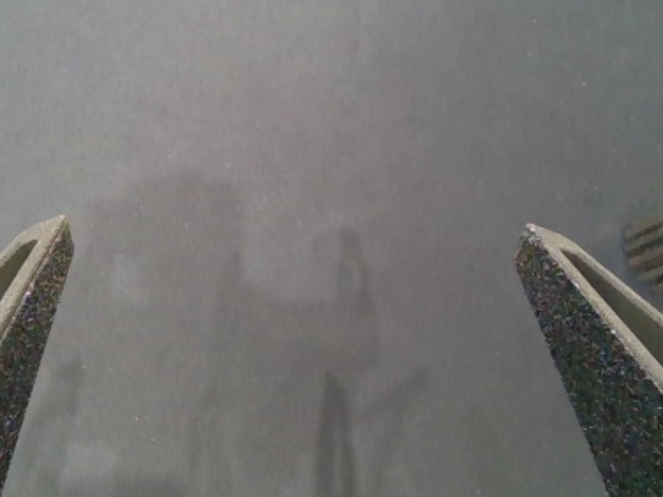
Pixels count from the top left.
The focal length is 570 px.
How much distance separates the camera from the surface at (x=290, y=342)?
0.229 m
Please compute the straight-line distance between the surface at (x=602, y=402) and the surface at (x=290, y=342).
0.143 m
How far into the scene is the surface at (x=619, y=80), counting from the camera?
0.350 m
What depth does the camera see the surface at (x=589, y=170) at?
0.317 m
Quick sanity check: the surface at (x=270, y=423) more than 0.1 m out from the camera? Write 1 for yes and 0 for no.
1
